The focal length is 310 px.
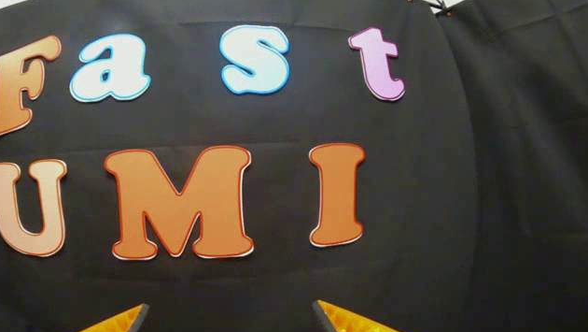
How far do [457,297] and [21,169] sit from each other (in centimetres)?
142.3

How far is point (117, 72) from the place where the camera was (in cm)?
63.9

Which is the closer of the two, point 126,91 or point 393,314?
point 126,91

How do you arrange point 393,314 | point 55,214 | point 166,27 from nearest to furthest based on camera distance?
point 55,214 → point 166,27 → point 393,314

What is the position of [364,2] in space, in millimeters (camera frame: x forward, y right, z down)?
(908, 279, -646)

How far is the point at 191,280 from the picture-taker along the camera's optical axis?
25.09 inches

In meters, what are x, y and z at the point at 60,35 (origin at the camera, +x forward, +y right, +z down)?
(0.600, -0.625, -0.449)

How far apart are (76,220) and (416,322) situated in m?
1.06

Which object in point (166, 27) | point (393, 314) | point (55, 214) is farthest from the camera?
point (393, 314)

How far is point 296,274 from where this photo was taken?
71.6 cm

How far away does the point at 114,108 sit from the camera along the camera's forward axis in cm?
62.7

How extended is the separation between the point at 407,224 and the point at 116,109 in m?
0.85

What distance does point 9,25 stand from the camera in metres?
0.54

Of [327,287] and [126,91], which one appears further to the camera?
[327,287]

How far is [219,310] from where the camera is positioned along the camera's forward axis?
64.9cm

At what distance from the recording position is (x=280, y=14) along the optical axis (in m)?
0.80

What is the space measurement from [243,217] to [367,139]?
0.41m

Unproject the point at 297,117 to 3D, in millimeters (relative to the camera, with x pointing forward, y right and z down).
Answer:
(759, 11, -139)

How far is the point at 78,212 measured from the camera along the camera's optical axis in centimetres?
57.6

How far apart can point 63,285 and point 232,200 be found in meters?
0.51

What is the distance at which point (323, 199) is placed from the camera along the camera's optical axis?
0.76m

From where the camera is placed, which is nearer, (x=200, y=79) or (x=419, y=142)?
(x=200, y=79)

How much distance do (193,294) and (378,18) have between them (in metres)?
1.10
